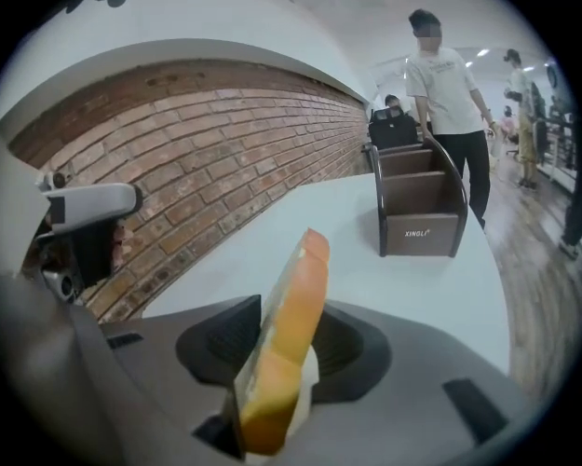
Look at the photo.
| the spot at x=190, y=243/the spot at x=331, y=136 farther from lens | The spot at x=331, y=136 |
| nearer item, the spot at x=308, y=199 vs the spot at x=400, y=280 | The spot at x=400, y=280 |
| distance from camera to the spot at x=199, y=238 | 15.3in |
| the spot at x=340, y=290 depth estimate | 6.2in |
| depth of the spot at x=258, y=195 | 21.0in |
